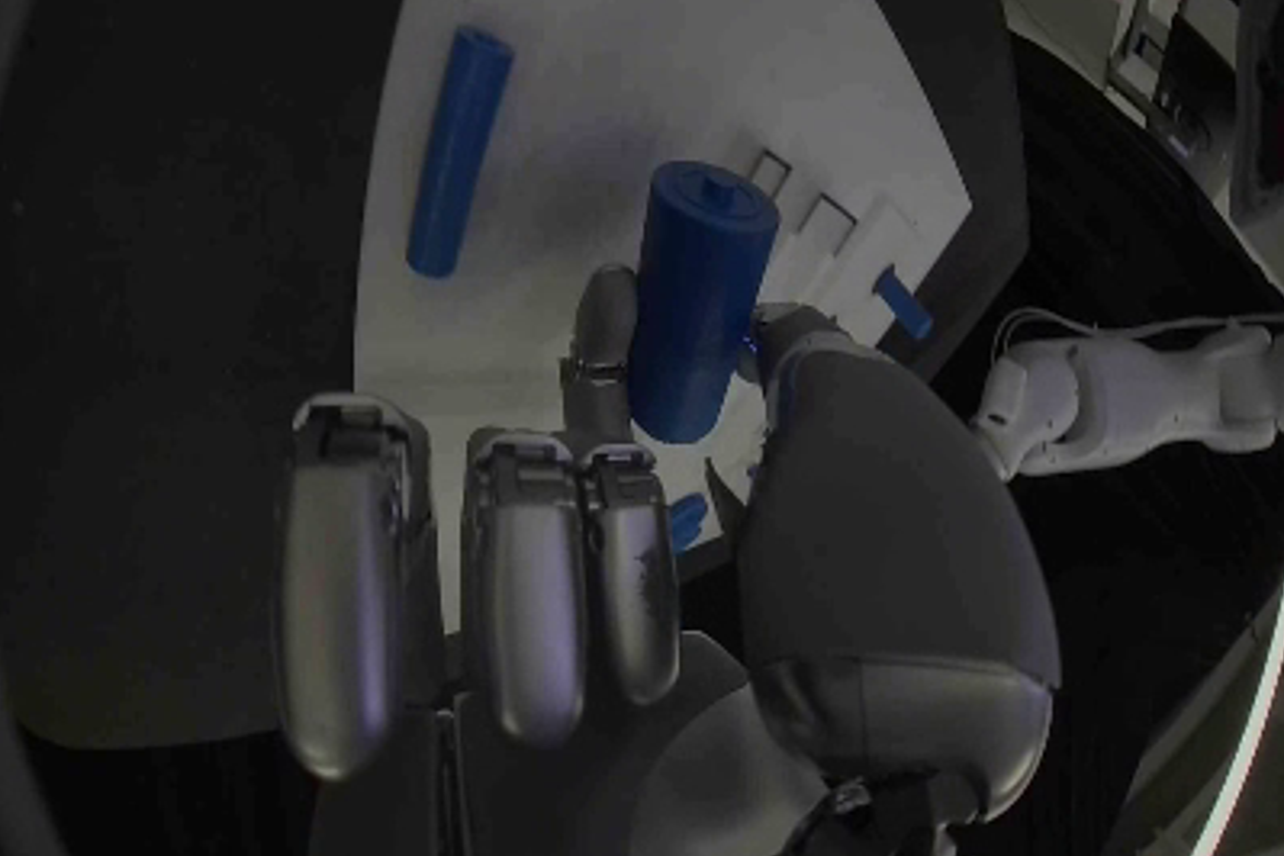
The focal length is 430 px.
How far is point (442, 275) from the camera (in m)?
0.101
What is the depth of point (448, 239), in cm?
9.6
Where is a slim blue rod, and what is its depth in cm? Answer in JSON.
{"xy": [452, 149], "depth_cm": 8.4}
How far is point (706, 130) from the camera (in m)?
0.138
